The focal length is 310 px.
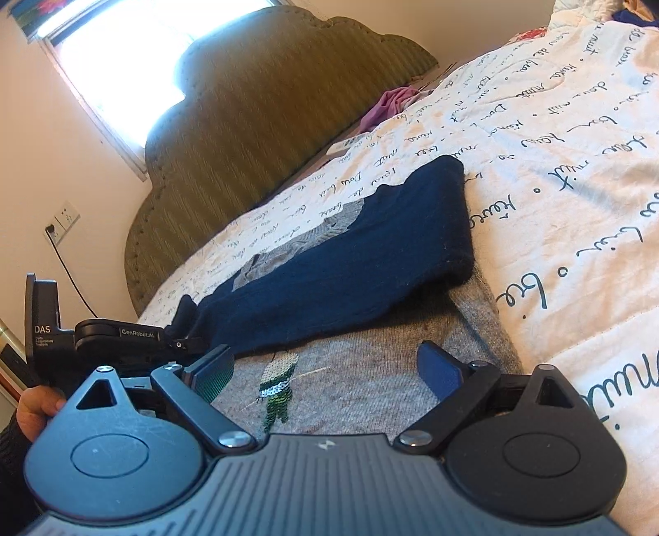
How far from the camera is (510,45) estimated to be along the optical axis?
13.29 inches

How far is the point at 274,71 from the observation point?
3.631 feet

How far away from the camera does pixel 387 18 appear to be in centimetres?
139.6

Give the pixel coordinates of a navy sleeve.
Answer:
(350, 268)

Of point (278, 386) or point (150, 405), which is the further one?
point (278, 386)

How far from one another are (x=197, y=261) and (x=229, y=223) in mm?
394

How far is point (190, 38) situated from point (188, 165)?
0.673 meters

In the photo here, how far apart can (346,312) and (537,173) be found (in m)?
0.158

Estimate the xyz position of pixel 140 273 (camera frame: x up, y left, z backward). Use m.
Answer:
(0.007, 0.675, -0.969)

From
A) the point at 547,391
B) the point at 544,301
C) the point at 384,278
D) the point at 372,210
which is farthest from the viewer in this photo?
the point at 372,210

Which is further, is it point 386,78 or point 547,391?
point 386,78

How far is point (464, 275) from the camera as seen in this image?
13.6 centimetres

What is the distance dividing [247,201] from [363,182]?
835 mm

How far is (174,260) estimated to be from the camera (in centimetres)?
102.2

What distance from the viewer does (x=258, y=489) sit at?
1.64 inches

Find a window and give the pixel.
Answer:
(123,62)

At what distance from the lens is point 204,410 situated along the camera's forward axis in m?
0.067

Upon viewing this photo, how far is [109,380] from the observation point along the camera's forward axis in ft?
0.236

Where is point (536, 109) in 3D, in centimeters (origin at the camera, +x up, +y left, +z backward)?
(16.7, -21.1, -22.2)
